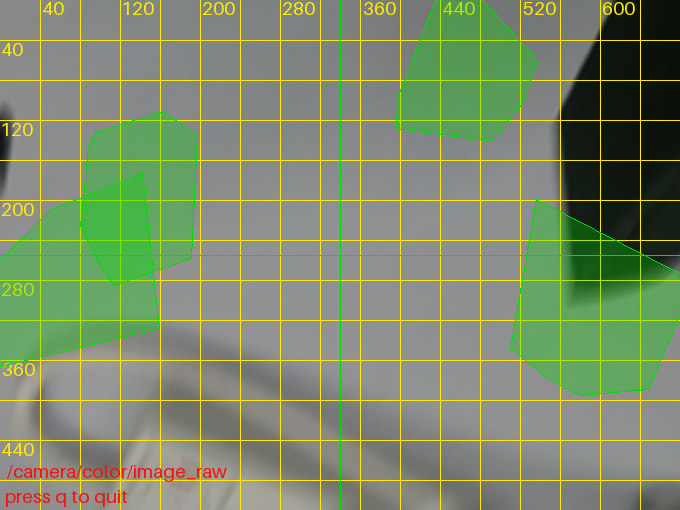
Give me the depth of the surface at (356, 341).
Roughly 9.0 in.
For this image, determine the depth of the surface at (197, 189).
Depth: 8.0 in.
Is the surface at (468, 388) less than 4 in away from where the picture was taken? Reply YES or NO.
NO
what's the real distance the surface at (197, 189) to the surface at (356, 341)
Around 2.5 in.
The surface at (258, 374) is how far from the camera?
It's roughly 9.6 in from the lens.
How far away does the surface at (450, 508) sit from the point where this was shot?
Estimated at 9.3 in.
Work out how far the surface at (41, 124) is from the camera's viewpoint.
7.8 in.
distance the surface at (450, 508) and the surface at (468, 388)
Roughly 1.5 in.
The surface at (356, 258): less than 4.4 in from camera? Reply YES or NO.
NO
